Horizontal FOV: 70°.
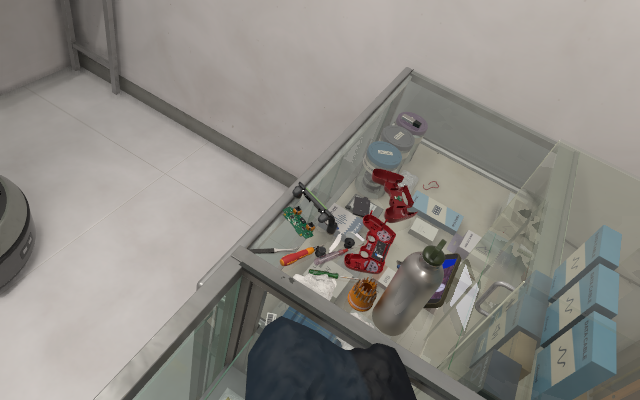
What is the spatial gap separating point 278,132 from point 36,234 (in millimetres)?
1097

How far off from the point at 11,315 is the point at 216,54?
131.6 cm

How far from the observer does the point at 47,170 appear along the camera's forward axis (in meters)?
2.053

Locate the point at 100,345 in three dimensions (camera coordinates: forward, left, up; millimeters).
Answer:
(1597, 768, -509)

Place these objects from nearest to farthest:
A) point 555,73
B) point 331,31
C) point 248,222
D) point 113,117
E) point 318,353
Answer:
point 318,353
point 555,73
point 331,31
point 248,222
point 113,117

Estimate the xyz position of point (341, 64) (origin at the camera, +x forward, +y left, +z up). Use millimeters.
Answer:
(1791, -84, 532)

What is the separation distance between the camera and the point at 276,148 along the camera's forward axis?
2.228 m

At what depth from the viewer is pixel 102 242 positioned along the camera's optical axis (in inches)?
73.71

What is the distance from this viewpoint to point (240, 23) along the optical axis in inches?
75.30

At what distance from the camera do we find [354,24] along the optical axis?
5.484 ft

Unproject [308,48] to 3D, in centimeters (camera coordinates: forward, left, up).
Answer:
(182.2, 4.6, 60.5)

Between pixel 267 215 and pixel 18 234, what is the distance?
112.4 cm

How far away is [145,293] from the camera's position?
1.766m

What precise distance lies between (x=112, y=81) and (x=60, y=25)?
0.378m

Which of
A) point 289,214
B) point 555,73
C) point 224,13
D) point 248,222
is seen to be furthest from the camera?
point 248,222

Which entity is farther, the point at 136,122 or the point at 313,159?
the point at 136,122

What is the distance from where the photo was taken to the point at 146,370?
1.756 feet

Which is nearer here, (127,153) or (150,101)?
(127,153)

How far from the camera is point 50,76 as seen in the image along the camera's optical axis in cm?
248.4

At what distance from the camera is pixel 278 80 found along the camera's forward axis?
198.6cm

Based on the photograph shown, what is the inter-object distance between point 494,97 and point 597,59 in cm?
31.7

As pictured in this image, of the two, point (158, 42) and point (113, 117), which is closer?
point (158, 42)

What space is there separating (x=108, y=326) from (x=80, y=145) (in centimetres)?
98.8
